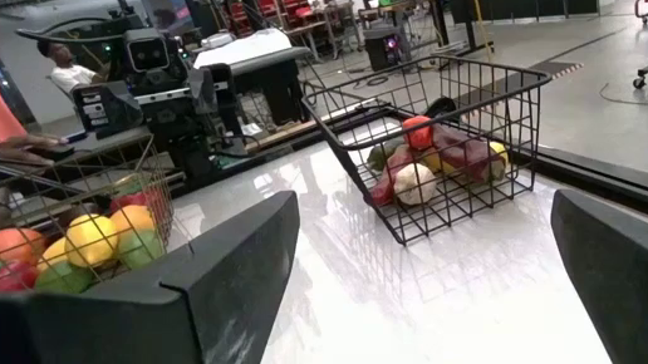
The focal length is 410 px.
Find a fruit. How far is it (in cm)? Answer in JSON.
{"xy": [91, 244], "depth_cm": 47.4}
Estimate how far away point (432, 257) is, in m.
0.389
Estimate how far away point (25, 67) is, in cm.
431.6
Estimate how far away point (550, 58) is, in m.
4.096
